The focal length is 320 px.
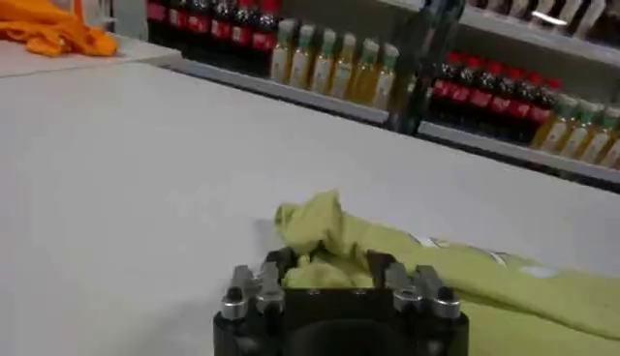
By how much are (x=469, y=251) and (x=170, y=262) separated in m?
0.241

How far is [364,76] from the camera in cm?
108.1

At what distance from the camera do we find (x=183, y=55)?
1067 mm

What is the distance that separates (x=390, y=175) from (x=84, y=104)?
387 millimetres

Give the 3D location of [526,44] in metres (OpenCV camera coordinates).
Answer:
(0.843, -0.540, 1.239)

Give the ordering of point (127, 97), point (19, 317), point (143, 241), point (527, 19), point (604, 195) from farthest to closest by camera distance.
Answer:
point (527, 19), point (604, 195), point (127, 97), point (143, 241), point (19, 317)

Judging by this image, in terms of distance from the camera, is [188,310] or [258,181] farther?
[258,181]

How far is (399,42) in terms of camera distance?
1157mm

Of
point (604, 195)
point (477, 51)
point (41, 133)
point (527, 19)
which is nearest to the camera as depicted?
point (41, 133)

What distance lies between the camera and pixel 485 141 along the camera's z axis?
1.107 meters

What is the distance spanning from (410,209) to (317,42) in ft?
2.902

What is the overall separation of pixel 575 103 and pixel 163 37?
140.8 cm

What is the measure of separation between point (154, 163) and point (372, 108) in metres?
0.894

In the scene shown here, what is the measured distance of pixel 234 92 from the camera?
1.943ft

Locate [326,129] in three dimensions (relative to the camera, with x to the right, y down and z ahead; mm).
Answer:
(27, -88, 532)

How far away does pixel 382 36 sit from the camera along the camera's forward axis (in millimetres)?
1260

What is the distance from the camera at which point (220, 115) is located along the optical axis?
1.518 ft

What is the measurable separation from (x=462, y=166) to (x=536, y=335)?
35.4 cm

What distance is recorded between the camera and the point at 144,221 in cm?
22.7

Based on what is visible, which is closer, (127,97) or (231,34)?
(127,97)

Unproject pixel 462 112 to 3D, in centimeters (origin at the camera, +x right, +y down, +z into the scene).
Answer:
(53.0, -24.2, 111.3)

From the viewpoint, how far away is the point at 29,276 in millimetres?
167

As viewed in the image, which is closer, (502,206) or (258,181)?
(258,181)
